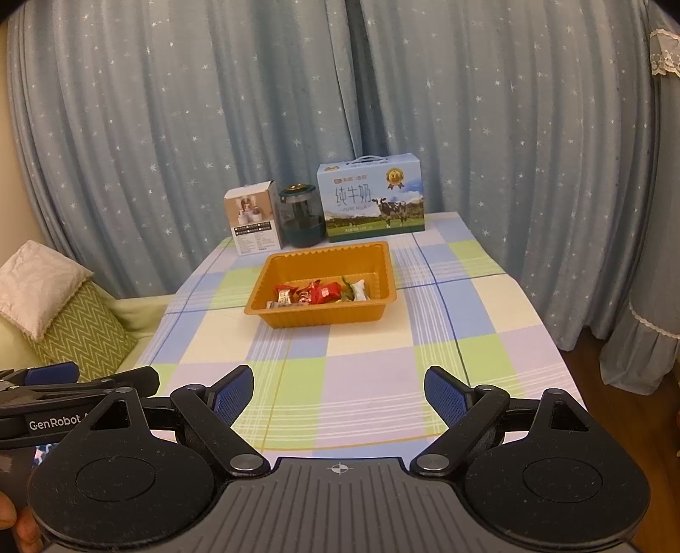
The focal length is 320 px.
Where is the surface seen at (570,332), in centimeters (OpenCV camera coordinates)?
(109.2, 18.1, 120.9)

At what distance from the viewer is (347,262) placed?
0.70m

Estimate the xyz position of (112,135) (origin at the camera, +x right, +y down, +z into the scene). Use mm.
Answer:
(-922, -640, 919)

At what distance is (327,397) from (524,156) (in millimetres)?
1047

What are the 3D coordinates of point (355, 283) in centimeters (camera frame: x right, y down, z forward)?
(3.1, -2.0, 64.8)

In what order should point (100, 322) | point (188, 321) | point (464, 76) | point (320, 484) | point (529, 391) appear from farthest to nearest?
point (100, 322)
point (464, 76)
point (188, 321)
point (529, 391)
point (320, 484)

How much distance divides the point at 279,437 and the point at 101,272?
4.554ft

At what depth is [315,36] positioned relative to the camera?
692 mm

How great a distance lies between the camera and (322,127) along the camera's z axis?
0.85 m

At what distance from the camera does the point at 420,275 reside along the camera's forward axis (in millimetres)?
679

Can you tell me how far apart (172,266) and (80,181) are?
0.62m

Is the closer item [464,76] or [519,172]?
[464,76]

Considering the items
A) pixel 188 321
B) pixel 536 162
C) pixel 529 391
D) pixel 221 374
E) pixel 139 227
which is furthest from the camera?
pixel 139 227

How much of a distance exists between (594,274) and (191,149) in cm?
164.1

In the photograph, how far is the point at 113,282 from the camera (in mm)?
1272

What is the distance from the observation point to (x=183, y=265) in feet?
3.92

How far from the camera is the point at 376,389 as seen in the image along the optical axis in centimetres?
45.0

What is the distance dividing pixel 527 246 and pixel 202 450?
1381 mm

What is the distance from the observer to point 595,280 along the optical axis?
1021 mm

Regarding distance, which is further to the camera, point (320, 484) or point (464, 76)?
point (464, 76)

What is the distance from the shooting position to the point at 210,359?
55.7 cm

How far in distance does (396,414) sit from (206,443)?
0.39 meters

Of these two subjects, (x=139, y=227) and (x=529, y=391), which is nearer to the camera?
(x=529, y=391)
